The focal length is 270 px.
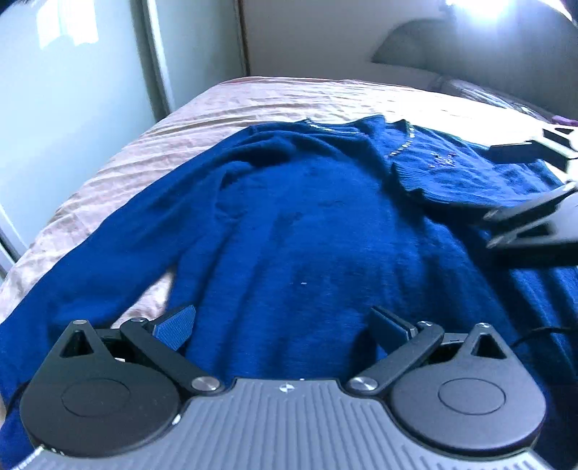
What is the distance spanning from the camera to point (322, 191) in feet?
0.802

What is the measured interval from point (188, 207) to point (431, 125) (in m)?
0.418

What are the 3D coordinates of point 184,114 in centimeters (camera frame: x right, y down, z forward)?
(-20.7, -26.2, 48.1)

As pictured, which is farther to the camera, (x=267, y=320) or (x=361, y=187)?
(x=361, y=187)

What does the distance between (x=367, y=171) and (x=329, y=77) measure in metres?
1.377

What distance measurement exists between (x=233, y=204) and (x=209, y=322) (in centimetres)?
11.6

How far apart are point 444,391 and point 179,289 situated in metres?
0.164

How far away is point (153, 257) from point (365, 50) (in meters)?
1.532

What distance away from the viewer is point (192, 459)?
0.035 metres

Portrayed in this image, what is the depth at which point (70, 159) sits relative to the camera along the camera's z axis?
0.528 m

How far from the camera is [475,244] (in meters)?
0.177

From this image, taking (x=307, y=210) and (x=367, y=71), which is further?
(x=367, y=71)

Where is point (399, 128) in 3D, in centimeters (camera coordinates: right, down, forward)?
(17.8, -17.7, 36.6)

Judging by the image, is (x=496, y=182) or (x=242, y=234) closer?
(x=242, y=234)

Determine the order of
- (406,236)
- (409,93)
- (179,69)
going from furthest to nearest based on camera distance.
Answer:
(179,69) > (409,93) > (406,236)

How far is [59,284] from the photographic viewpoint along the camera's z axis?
17.1 cm

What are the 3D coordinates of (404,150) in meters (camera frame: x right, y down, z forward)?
(0.154, -0.119, 0.310)

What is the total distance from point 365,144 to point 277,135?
0.341ft

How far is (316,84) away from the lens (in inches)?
23.39

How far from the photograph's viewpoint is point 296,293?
165 millimetres

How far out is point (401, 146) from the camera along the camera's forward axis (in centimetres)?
31.6

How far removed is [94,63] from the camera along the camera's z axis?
0.491 metres

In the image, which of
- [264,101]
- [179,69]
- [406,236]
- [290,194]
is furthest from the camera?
[179,69]
